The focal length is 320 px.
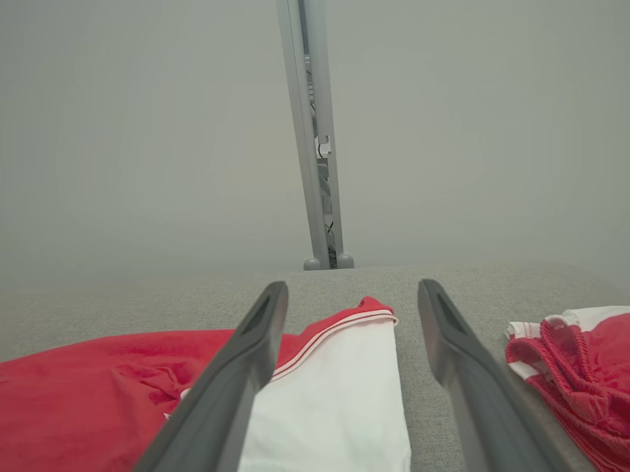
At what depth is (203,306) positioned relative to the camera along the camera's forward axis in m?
0.39

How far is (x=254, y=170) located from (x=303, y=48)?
240mm

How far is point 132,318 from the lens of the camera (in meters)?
0.38

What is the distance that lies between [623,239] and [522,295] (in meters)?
0.58

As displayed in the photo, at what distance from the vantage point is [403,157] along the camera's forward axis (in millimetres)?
656

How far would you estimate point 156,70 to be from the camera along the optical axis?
63.0 centimetres

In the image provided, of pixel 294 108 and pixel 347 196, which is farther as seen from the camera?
pixel 347 196

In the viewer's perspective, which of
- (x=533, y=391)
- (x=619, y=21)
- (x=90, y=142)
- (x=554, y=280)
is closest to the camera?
(x=533, y=391)

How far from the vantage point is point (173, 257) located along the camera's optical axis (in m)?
0.79

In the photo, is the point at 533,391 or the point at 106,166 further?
the point at 106,166

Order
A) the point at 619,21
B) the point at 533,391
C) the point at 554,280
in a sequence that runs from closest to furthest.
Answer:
1. the point at 533,391
2. the point at 554,280
3. the point at 619,21

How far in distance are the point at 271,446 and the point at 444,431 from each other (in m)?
0.12

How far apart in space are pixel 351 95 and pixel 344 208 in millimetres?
222

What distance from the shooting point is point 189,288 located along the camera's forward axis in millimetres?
443

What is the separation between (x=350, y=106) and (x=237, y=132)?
0.734ft

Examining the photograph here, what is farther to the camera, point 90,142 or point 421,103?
point 90,142

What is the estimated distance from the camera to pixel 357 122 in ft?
2.10

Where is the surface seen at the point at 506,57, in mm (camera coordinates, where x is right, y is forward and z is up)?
(341, 564, 320)

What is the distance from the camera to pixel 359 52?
1.946 ft

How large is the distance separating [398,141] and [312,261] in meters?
0.33

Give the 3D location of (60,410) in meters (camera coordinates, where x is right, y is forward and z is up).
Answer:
(-0.178, 0.229, -0.122)

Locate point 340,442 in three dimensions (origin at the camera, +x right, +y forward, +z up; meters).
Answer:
(0.012, 0.157, -0.106)

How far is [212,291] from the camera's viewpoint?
16.60 inches
